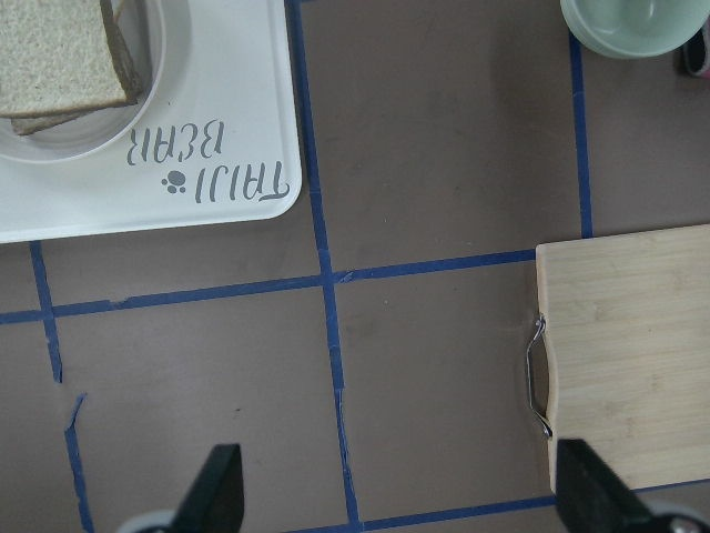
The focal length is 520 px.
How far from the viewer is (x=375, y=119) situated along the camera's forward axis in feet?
1.449

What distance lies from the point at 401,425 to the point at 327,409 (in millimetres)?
69

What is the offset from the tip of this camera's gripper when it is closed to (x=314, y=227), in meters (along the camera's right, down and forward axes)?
(-0.049, -0.092, 0.290)

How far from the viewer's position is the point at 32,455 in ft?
1.493

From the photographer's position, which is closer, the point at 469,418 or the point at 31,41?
the point at 31,41

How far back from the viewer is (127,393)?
455mm

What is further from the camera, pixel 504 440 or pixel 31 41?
pixel 504 440

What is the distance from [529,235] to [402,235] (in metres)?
0.114

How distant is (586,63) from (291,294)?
1.067ft

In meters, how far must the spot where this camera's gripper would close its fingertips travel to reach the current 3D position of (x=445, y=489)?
0.365

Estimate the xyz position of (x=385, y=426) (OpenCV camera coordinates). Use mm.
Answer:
(26, 147, 475)

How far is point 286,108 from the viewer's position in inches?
17.02

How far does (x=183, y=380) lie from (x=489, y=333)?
0.277 metres

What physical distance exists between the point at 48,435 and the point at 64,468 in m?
0.033

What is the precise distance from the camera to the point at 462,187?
45.2cm

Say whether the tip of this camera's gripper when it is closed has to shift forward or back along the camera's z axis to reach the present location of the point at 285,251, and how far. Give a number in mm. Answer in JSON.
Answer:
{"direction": "forward", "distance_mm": 291}

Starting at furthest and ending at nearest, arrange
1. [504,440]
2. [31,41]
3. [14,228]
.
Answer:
[504,440] > [14,228] > [31,41]

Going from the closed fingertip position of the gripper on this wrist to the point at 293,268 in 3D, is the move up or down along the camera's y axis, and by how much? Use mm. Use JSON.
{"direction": "up", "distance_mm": 56}

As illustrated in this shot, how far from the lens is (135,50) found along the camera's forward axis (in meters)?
0.424

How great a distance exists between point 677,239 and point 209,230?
16.11 inches

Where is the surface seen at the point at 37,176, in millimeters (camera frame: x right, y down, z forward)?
(-269, -76, 432)

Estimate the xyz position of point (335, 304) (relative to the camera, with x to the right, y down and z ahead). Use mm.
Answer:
(-19, 34, 459)

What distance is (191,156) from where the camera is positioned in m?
0.435

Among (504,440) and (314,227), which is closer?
(314,227)

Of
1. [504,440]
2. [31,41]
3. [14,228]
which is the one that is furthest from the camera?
[504,440]

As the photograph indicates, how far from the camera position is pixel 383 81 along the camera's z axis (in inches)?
17.25

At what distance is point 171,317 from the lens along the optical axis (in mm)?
451
